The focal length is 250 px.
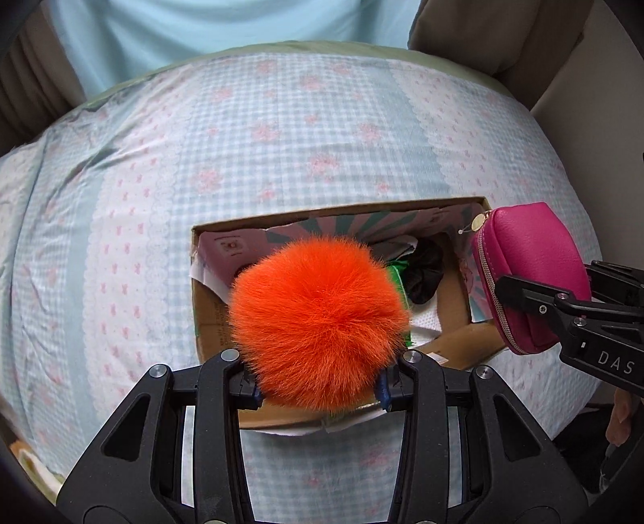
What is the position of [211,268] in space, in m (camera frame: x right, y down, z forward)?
(-0.103, 0.020, 0.212)

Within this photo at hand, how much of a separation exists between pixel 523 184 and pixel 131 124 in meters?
0.83

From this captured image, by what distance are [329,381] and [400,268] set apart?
207mm

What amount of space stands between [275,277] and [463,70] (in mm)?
841

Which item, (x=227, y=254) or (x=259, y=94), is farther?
(x=259, y=94)

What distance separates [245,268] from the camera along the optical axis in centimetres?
28.5

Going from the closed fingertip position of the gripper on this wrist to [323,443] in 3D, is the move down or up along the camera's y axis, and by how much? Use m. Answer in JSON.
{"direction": "down", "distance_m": 0.197}

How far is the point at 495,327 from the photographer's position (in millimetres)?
231

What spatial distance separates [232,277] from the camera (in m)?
0.26

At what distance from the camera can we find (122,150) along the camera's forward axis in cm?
33.2

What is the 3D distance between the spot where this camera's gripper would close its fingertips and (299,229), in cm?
11.3

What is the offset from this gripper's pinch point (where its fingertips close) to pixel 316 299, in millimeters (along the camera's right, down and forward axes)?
(-2, -18, -55)

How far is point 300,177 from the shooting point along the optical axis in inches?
13.29

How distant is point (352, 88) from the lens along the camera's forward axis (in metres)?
0.42

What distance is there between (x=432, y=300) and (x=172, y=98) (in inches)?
23.50

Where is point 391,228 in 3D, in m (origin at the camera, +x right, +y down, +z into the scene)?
(0.074, -0.020, 0.262)

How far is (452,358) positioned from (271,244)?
0.693 ft

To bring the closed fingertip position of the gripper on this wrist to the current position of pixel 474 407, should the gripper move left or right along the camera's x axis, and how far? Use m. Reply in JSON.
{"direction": "right", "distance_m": 0.046}

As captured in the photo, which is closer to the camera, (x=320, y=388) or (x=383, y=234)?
(x=320, y=388)

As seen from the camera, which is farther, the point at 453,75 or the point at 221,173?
the point at 453,75

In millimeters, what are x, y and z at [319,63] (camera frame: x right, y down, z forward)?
(-6, -398, 431)

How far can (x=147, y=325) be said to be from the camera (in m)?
0.25

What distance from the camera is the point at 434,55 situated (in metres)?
0.56

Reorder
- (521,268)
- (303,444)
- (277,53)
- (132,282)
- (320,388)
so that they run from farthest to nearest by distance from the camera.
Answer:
1. (277,53)
2. (132,282)
3. (303,444)
4. (521,268)
5. (320,388)

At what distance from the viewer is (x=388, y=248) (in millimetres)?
272

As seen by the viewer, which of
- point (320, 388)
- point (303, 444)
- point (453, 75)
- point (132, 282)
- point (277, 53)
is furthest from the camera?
point (453, 75)

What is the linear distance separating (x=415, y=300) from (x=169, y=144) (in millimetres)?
447
